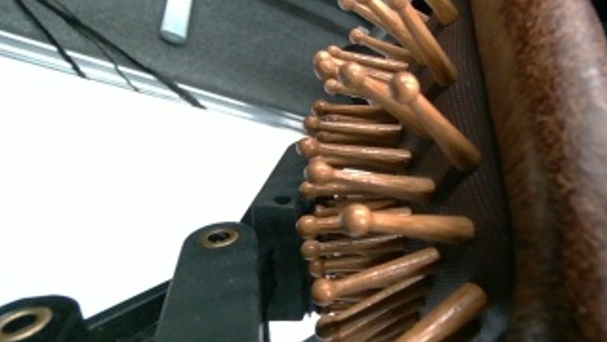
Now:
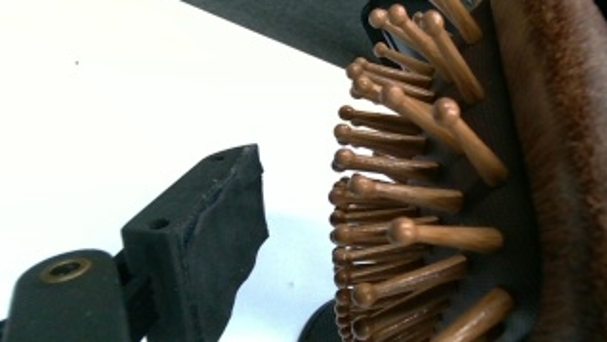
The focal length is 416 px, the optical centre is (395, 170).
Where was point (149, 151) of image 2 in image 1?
[124, 238]
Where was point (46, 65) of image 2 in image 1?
[36, 177]
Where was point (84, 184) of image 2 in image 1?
[70, 274]
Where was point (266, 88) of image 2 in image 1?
[229, 164]
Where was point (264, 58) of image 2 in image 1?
[227, 137]
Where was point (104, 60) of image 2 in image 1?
[85, 161]
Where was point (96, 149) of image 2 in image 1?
[79, 243]
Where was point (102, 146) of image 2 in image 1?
[84, 239]
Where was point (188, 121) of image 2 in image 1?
[157, 207]
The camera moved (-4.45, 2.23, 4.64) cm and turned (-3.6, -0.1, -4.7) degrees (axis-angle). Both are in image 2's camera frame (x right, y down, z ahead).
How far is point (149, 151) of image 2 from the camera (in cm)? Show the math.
Same point in image 1: (124, 238)
Lens distortion: small
Without the rotation = (124, 238) rotated by (3.6, 0.1, 4.7) degrees = (123, 189)
Disparity in y = 189 - 151 = 38 px
Pixels from centre = 189 - 170 = 19 px
Depth = (focal length * move down - pixels from centre * move ahead) / disparity = (416 * 2.23 - 19 * 4.64) / 38 = (927.68 - 88.16) / 38 = 839.52 / 38 = 22.1 cm
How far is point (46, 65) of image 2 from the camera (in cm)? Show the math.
Same point in image 1: (36, 177)
Lens distortion: small
Without the rotation = (36, 177) rotated by (3.6, 0.1, 4.7) degrees = (38, 121)
Disparity in y = 121 - 65 = 56 px
Pixels from centre = 121 - 170 = -49 px
Depth = (focal length * move down - pixels from centre * move ahead) / disparity = (416 * 2.23 - (-49) * 4.64) / 56 = (927.68 - (-227.36)) / 56 = 1155.04 / 56 = 20.6 cm
